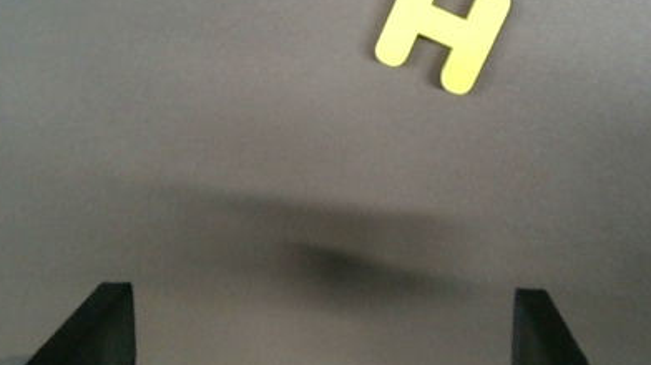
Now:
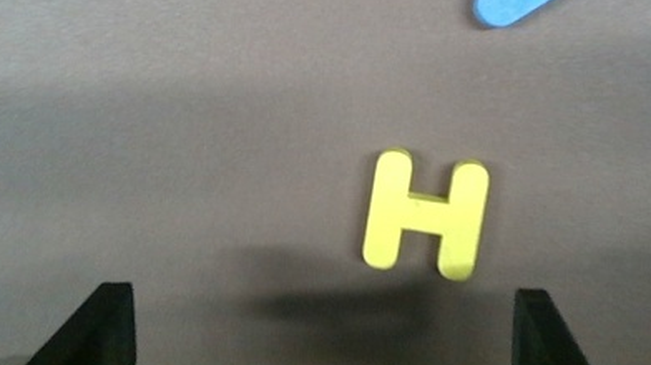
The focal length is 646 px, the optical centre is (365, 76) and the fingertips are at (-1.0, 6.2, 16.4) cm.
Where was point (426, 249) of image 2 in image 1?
[435, 57]
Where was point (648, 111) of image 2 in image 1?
out of view
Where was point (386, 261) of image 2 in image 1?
[395, 60]
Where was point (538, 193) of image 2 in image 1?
[549, 36]
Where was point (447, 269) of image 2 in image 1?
[448, 81]
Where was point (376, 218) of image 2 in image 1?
[396, 18]
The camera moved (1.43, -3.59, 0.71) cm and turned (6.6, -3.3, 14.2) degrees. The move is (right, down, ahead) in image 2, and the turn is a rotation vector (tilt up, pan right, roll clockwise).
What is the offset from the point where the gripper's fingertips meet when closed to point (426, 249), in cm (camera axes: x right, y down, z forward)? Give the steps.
Match in image 1: (435, 57)
Lens distortion: small
With the camera's turn undone = (435, 57) rotated by (-6.6, 3.3, -14.2) degrees = (475, 110)
Shift in y = 110 - 249 = -139 px
Pixels from centre = 110 - 76 = 34 px
Depth = (focal length · move down - pixels from centre · move ahead) / shift = (646 · (-3.59) - 34 · 0.71) / (-139) = (-2319.14 - 24.14) / (-139) = -2343.28 / (-139) = 16.9 cm
Right of the camera = (x - centre x) · depth / focal length = (426 - 365) · 16.9 / 646 = 1.6 cm
Down from the camera = (y - centre y) · depth / focal length = (249 - 76) · 16.9 / 646 = 4.5 cm
From the fingertips = (right, down, depth) - fingertips = (1.6, 4.5, 16.9) - (-1.0, 6.2, 16.4) = (2.6, -1.7, 0.5) cm
Between the fingers? maybe
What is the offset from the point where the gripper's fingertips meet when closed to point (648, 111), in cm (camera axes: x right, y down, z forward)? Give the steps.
Match in image 1: out of view, so can't triangulate
Depth ≈ 17.2 cm
Right of the camera = (x - centre x) · depth / focal length = (648 - 365) · 17.2 / 646 = 7.5 cm
Down from the camera = (y - centre y) · depth / focal length = (111 - 76) · 17.2 / 646 = 0.9 cm
From the fingertips = (right, down, depth) - fingertips = (7.5, 0.9, 17.2) - (-1.0, 6.2, 16.4) = (8.5, -5.3, 0.8) cm
Between the fingers? no
